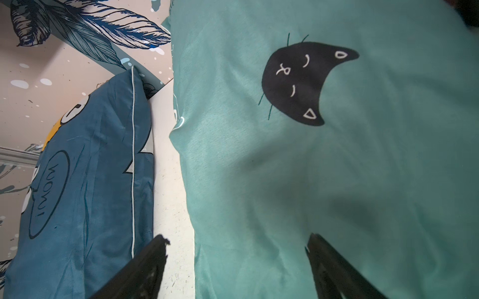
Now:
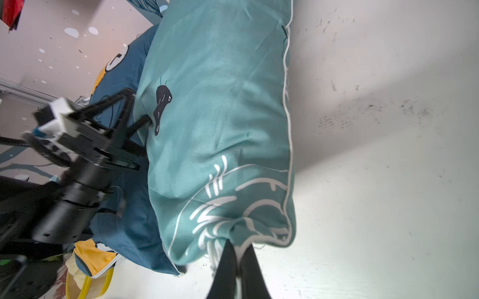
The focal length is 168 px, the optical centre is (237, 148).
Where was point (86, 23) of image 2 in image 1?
[37, 75]
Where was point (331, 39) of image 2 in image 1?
hidden
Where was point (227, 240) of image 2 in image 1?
moved
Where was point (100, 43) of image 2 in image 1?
[54, 93]
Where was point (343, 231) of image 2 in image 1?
out of view
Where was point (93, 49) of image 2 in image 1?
[46, 98]
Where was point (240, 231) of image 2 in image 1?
moved
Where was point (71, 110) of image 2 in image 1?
moved
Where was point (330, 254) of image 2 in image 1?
out of view
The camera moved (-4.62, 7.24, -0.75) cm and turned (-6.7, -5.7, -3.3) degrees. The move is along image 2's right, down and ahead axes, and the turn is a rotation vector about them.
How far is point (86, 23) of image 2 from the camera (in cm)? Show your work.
Match in image 1: (37, 75)
Lens distortion: small, but non-square pixels can throw off triangulation
Estimated depth ≈ 50.1 cm
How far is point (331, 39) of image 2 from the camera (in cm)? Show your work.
Match in image 1: hidden, so can't triangulate
Estimated depth ≈ 29.6 cm
